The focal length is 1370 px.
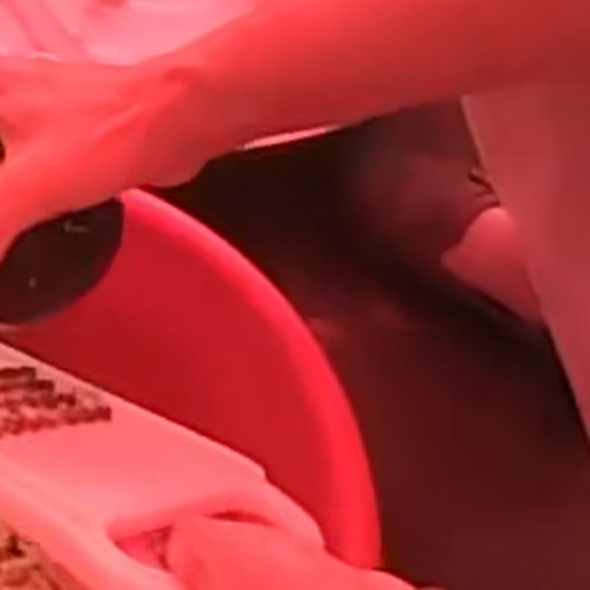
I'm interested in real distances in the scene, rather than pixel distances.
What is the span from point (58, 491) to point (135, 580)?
5.3 cm

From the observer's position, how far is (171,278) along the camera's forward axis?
28.68 inches

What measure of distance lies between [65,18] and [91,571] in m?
0.60

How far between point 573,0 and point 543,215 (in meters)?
0.17

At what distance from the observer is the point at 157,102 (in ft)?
1.70

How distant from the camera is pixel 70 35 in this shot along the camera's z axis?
98.1cm

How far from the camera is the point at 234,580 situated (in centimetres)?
43.2

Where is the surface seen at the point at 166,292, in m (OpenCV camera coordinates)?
(-0.069, -0.001, 0.732)

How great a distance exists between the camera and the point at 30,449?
53.1cm

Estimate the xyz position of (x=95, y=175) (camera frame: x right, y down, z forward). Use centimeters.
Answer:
(-7.8, -4.6, 52.6)

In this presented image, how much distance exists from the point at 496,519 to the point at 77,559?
1.572 feet

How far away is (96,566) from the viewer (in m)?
0.47

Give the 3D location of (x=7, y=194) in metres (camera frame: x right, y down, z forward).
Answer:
(-0.111, -0.039, 0.522)

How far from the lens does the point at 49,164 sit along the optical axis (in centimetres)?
52.2

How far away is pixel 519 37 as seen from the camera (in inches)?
18.77

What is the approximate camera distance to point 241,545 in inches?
17.62
